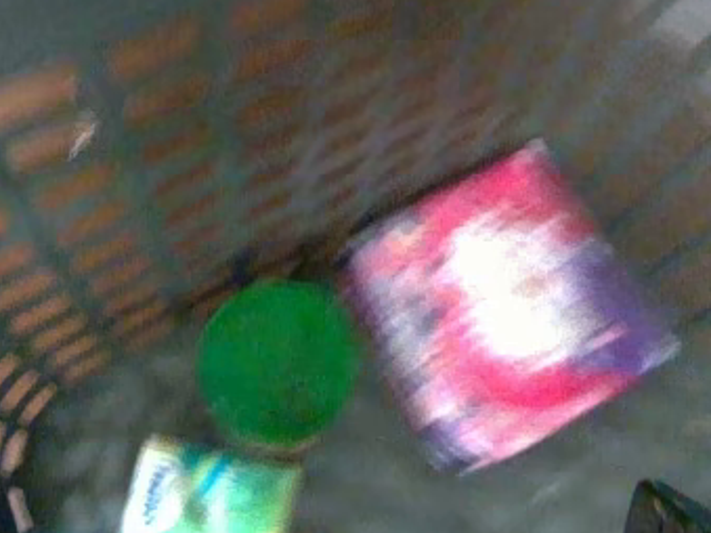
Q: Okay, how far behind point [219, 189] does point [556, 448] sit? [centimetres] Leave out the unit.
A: 11.0
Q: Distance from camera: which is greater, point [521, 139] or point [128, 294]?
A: point [521, 139]
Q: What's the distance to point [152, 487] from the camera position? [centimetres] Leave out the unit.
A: 33.3
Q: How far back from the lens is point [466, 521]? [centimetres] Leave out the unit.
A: 35.6
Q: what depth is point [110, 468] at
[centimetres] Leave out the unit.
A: 34.2
